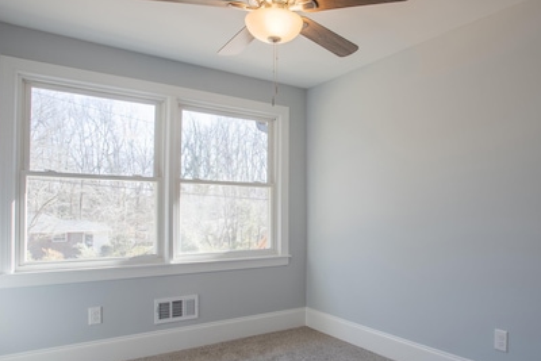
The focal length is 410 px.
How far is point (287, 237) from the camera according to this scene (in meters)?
4.24

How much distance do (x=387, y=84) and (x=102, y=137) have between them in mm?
2350

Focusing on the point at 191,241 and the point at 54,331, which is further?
the point at 191,241

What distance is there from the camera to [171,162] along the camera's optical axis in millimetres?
3752

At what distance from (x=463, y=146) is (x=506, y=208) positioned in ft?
1.78

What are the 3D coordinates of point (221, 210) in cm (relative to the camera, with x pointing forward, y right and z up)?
(403, -44, -29)

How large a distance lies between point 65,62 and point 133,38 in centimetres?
53

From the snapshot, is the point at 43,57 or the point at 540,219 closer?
the point at 540,219

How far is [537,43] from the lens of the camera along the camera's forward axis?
7.73ft

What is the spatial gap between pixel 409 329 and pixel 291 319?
1.43 metres

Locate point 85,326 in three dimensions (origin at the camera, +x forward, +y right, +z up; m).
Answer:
(3.33, -1.39, -1.13)

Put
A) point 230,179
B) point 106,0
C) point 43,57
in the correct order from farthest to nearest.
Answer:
point 230,179, point 43,57, point 106,0

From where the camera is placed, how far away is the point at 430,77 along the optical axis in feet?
10.00

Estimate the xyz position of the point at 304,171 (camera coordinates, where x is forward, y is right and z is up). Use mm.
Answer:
(4410, 385, 92)

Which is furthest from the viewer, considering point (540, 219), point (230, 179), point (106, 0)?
point (230, 179)

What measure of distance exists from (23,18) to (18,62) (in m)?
0.31

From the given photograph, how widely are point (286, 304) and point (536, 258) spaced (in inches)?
99.3

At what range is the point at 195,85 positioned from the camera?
12.8 feet

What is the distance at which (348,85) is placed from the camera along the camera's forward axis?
153 inches

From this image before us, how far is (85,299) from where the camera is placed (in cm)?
335

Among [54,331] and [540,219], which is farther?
[54,331]

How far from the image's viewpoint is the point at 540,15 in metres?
2.35

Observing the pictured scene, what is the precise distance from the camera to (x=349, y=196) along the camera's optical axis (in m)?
3.80
